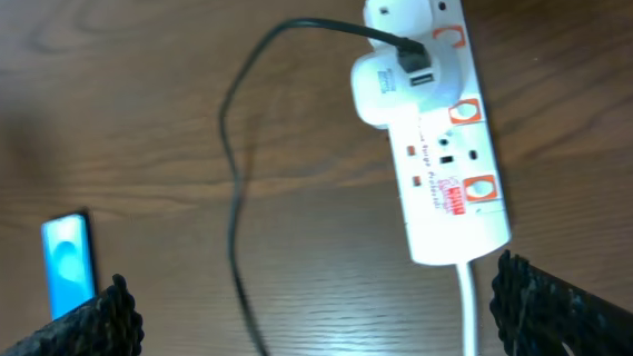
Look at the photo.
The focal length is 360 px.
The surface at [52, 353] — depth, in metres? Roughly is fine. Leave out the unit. 0.07
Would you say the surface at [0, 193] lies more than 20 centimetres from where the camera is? yes
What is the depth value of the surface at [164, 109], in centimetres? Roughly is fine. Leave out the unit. 37
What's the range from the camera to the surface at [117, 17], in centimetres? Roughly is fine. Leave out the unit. 40
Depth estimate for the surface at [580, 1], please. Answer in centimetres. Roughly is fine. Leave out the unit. 25
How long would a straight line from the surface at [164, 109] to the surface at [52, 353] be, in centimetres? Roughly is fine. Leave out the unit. 34
